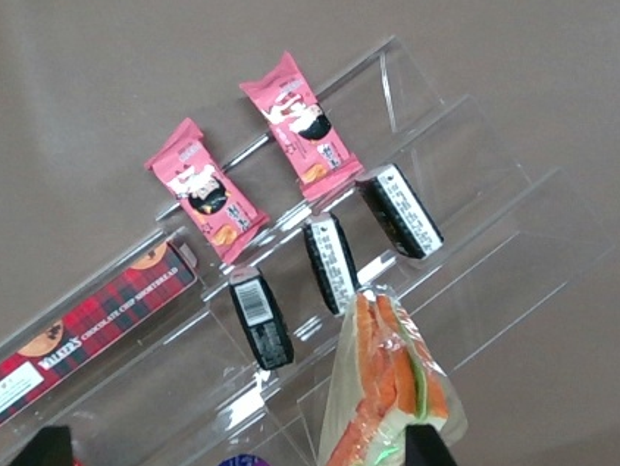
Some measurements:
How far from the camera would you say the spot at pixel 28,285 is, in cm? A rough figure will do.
Looks like 54cm.
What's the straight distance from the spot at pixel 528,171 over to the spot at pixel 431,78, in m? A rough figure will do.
It comes to 0.14m.
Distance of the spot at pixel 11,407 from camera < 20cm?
no
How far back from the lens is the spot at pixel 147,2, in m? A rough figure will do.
I'd say 0.54m.
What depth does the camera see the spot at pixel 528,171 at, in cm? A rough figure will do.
The spot at pixel 528,171 sits about 59cm away.
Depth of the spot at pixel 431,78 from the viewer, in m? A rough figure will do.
The camera is 0.58m from the spot at pixel 431,78.
